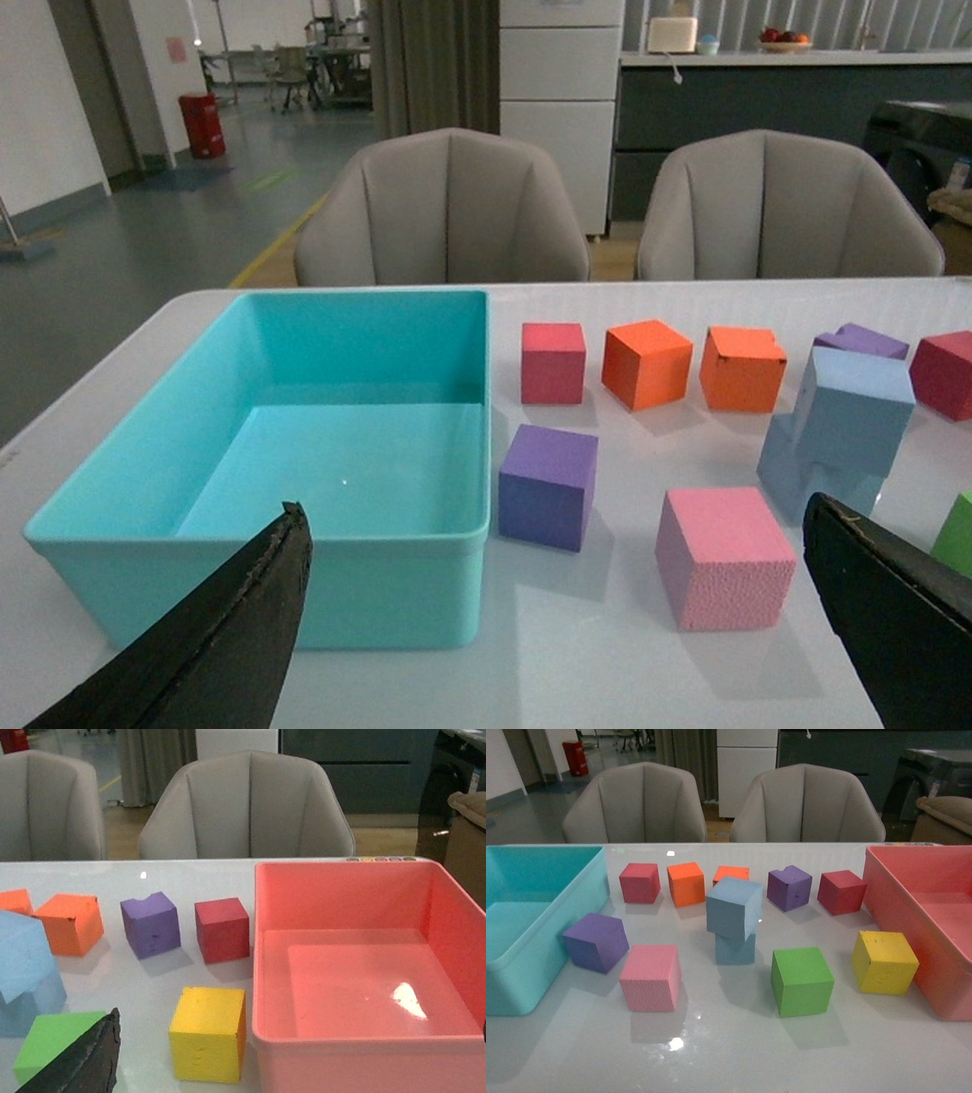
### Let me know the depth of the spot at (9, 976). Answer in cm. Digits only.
41.0

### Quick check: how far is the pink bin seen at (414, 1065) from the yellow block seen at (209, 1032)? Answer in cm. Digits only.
16.3

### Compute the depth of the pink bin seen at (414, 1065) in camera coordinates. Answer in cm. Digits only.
31.6

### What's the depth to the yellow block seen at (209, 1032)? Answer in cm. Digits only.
37.1

